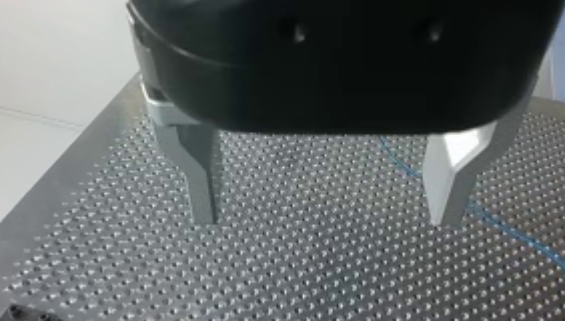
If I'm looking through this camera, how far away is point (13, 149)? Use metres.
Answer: 1.876 metres.
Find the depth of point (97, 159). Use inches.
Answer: 30.8 inches.
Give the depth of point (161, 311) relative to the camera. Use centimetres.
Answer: 59.9 centimetres.
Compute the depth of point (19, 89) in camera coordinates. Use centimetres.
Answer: 190.6 centimetres.
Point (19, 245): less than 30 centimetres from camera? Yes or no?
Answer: No.
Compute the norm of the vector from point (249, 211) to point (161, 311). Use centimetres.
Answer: 18.1 centimetres.
